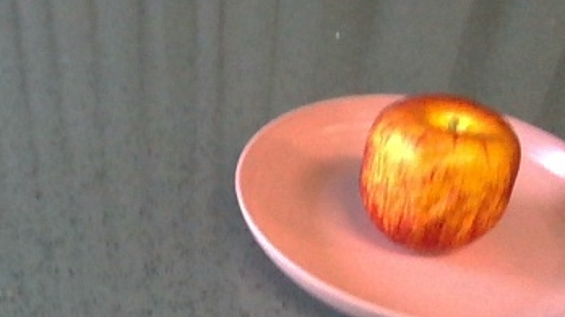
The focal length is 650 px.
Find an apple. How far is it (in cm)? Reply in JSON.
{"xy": [442, 153], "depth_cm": 27.6}
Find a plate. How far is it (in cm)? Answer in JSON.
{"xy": [560, 259], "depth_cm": 31.1}
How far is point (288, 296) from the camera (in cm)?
29.8
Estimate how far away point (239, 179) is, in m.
0.323
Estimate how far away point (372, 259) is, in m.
0.314
